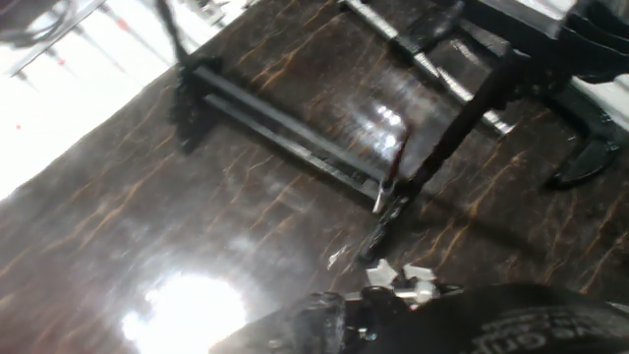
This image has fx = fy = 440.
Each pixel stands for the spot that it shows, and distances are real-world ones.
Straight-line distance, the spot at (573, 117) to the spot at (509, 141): 9cm.
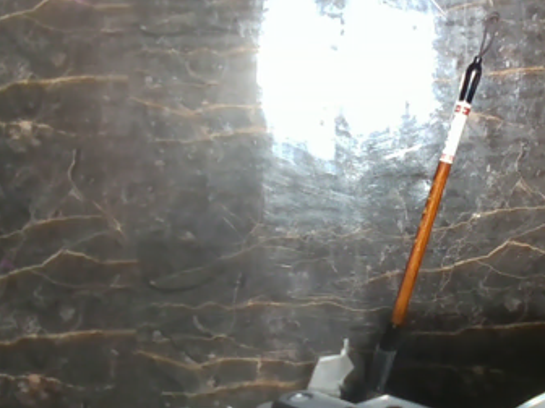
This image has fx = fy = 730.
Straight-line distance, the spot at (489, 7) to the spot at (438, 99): 6cm.
